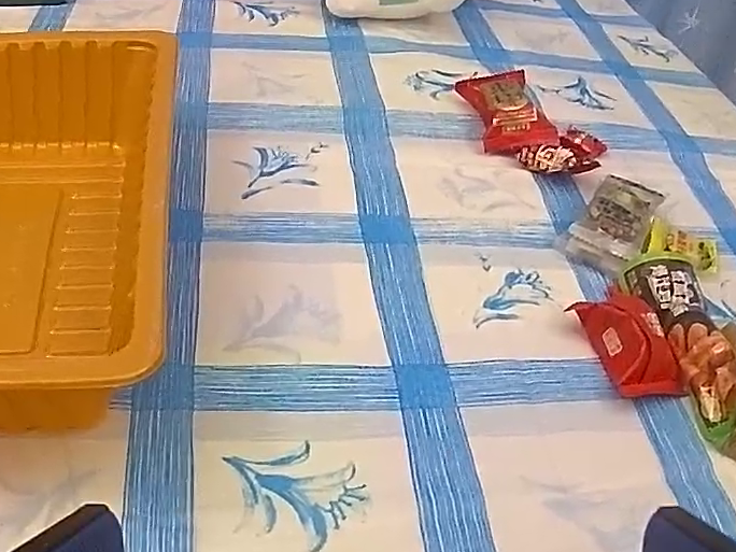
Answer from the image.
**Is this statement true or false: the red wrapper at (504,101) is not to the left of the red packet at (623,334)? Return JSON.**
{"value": "false"}

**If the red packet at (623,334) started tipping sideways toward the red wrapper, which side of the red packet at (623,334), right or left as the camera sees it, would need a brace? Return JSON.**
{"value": "left"}

